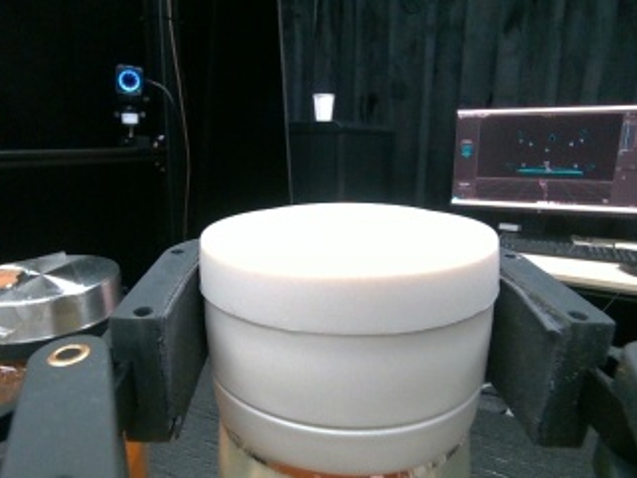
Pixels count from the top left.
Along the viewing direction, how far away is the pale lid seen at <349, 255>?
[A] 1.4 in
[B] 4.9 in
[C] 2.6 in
[C] 2.6 in
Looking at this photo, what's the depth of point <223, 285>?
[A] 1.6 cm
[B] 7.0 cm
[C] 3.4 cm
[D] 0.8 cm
[B] 7.0 cm
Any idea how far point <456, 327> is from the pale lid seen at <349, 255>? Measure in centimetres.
2.1 cm
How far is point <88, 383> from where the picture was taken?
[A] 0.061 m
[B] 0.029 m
[A] 0.061 m
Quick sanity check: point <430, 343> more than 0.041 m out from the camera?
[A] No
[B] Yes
[B] Yes
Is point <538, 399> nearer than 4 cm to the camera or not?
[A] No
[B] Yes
[A] No
